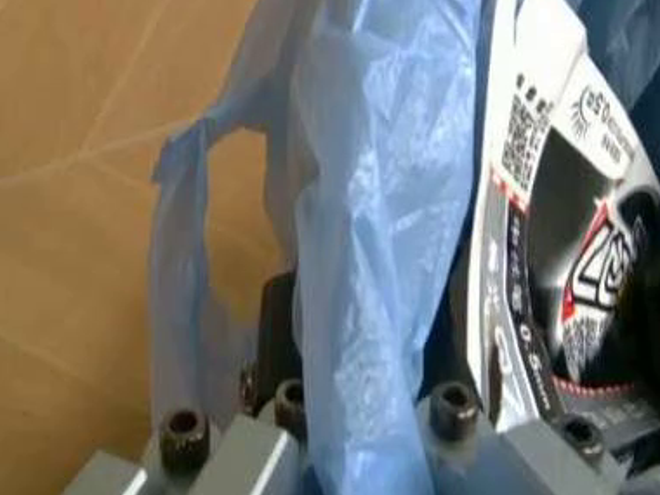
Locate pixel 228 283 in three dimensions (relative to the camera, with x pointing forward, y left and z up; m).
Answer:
(0.489, 0.090, -0.024)

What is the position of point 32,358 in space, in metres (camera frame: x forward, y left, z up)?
(0.434, 0.238, -0.066)

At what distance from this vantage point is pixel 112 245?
1.592 feet

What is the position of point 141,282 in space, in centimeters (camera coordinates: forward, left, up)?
(47.7, 16.3, -2.2)

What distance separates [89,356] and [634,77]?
40.0cm

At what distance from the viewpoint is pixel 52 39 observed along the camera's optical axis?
55.6cm

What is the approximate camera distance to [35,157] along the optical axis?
1.643ft

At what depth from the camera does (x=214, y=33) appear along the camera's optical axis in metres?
0.60

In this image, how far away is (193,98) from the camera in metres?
0.56

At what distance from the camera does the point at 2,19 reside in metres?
0.55

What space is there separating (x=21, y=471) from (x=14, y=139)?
0.23 meters

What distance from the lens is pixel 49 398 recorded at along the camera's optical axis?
0.43 m

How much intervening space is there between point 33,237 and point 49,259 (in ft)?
0.07

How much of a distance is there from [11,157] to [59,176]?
1.80 inches

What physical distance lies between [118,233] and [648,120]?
41.0cm

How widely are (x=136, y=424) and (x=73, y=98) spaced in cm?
25.5

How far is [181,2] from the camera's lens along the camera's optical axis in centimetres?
61.2

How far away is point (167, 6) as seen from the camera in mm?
606
